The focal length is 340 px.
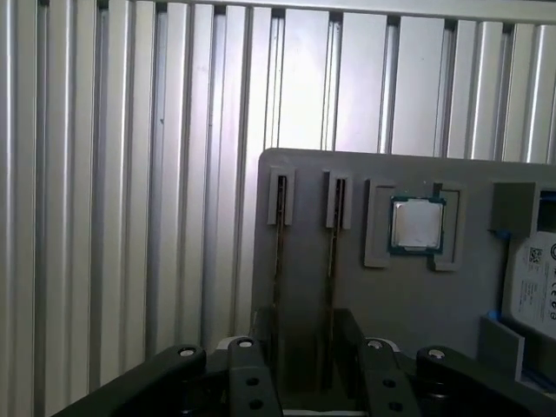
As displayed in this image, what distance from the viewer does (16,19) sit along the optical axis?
0.757 feet

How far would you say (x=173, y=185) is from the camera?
238 millimetres

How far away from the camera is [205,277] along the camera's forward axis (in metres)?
0.24

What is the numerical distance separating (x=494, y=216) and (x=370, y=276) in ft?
0.30

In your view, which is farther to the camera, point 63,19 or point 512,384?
point 63,19

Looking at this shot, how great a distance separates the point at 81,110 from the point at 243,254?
5.89 inches

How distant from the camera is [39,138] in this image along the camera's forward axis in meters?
0.24

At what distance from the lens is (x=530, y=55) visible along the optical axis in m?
0.23

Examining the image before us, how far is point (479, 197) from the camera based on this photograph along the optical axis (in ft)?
0.76

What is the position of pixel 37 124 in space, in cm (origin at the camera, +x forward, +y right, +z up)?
(23.6, -16.7, 6.1)

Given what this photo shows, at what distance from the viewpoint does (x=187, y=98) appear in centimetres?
23.6

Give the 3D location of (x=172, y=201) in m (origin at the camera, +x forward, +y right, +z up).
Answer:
(0.239, -0.074, 0.008)

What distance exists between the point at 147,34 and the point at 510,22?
248 mm

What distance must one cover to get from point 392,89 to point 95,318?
264 mm

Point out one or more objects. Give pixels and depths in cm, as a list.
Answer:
- ram [333, 251]: 23.1 cm
- grey holder [409, 304]: 23.7 cm
- hard drive [534, 278]: 20.5 cm
- square processor chip [418, 225]: 22.2 cm

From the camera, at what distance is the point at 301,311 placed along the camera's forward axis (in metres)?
0.23

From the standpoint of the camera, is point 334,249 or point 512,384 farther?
point 334,249
